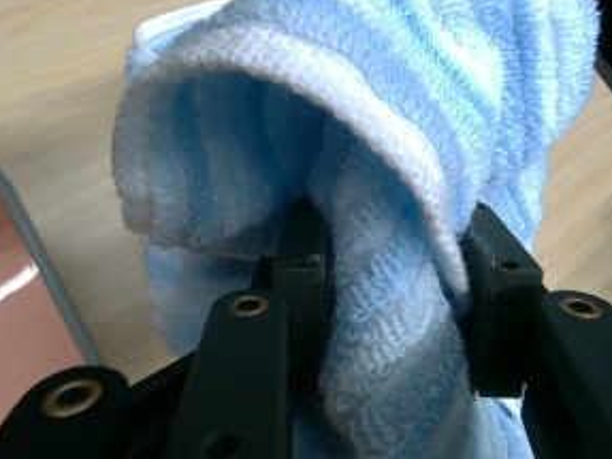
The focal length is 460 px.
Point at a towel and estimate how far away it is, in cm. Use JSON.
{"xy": [372, 90], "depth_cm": 7.4}
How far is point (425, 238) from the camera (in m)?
0.080
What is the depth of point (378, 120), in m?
0.072
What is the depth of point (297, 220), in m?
0.091
